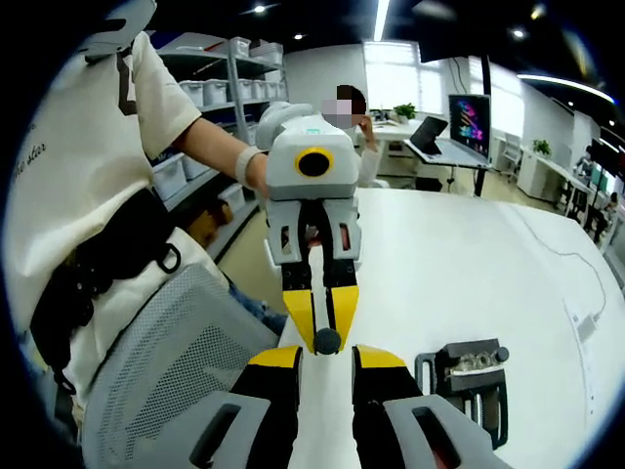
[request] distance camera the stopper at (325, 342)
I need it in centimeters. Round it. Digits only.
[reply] 12
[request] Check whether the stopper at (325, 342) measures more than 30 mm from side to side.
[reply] No
